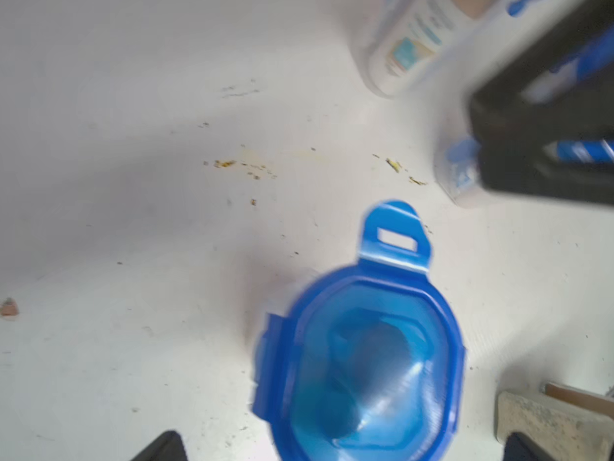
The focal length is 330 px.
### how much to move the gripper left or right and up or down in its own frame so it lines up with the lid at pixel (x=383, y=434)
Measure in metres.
0.021 m right / 0.029 m down

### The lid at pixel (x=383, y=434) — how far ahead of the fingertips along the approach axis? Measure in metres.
0.024 m

